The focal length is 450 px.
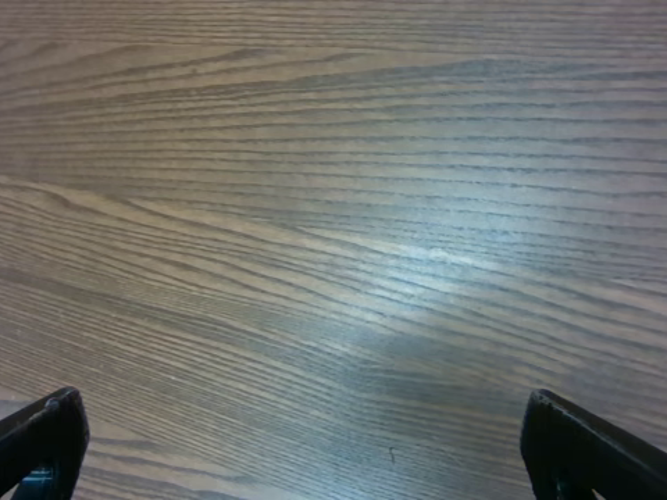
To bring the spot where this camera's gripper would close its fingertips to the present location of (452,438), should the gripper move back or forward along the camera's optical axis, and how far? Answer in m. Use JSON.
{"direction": "forward", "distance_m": 0.165}

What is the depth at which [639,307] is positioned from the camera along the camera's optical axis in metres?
0.247

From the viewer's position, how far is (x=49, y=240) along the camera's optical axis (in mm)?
338

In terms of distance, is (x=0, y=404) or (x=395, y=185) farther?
(x=0, y=404)

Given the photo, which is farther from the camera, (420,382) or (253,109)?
(253,109)

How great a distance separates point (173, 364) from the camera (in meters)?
0.303

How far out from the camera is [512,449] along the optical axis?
253mm

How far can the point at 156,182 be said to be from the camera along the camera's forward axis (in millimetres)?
322

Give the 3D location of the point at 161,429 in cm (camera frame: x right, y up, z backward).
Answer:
(-11.7, -12.3, -30.0)

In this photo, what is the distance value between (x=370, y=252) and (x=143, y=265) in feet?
0.536

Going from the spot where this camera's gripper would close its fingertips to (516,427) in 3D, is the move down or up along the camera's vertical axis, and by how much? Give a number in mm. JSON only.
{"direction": "down", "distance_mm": 63}

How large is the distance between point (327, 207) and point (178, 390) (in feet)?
0.525

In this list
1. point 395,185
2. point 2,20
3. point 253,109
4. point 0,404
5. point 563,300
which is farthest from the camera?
point 2,20

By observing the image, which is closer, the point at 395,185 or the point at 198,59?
the point at 395,185

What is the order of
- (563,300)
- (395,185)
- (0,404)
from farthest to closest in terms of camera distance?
(0,404), (395,185), (563,300)

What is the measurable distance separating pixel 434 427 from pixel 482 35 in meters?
0.236

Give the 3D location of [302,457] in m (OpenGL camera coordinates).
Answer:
(-0.020, -0.128, -0.277)

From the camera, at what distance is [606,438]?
7.3 centimetres

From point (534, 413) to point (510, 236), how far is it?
0.611 feet

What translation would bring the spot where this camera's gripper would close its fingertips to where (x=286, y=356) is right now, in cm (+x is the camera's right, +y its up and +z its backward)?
(-2.3, -3.3, -19.2)

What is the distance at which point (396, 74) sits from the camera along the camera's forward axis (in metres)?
0.290

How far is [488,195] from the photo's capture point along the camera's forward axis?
27.0 centimetres

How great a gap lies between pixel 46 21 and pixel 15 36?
1.34 inches

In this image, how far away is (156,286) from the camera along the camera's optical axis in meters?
0.313

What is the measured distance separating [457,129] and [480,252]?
0.075 meters

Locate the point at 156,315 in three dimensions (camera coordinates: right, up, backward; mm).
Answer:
(-125, -47, -310)

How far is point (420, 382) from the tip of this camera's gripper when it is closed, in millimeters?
186
